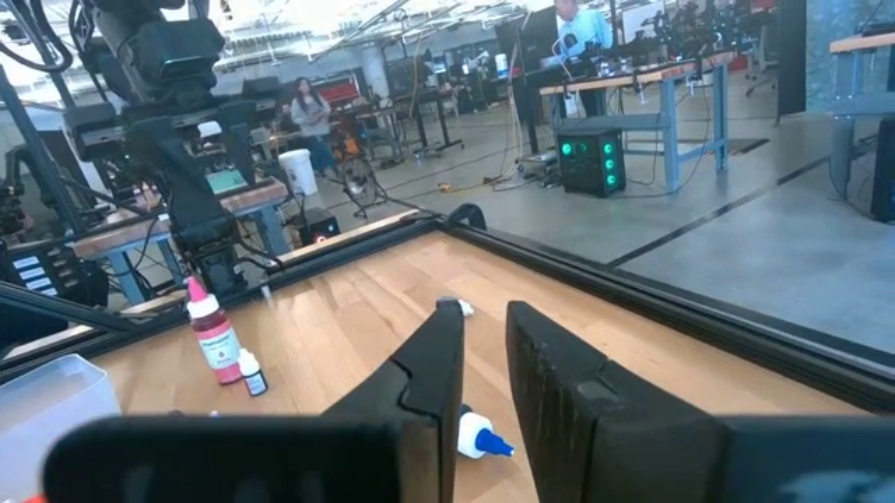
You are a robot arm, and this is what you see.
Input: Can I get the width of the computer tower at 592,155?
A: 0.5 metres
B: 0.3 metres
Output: A
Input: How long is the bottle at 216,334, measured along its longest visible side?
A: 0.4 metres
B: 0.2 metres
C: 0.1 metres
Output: C
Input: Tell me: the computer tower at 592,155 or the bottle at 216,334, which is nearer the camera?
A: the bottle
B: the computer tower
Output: A
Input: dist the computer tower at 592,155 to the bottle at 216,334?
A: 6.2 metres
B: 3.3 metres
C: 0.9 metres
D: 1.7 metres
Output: B
